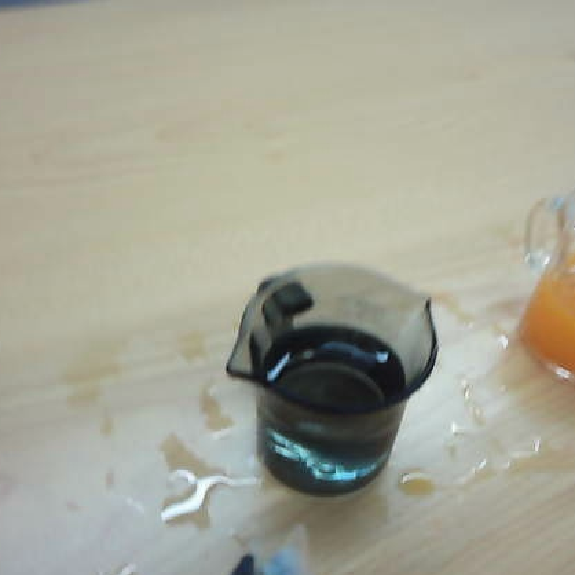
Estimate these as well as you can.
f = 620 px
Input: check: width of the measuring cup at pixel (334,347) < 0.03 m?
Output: No
